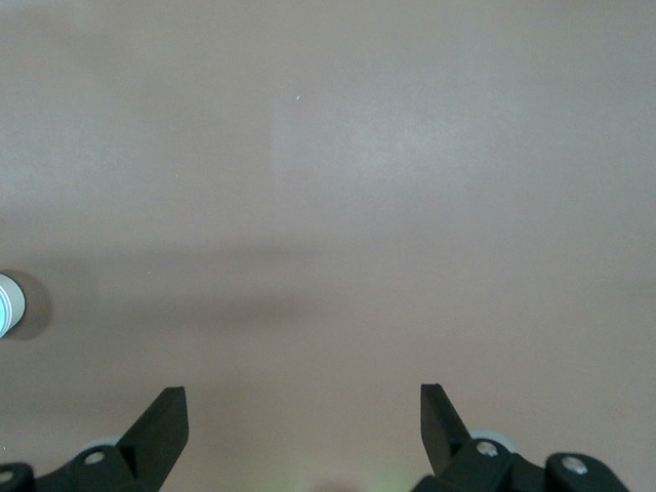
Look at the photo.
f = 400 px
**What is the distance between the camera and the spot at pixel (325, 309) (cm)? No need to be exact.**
67 cm.

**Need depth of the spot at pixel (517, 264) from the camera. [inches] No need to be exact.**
26 in.

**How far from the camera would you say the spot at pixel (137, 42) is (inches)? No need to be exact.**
24 in.

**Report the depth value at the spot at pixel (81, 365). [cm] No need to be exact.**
68 cm.

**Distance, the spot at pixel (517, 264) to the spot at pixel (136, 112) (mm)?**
662 mm.

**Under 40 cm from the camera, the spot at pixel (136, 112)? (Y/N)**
N.

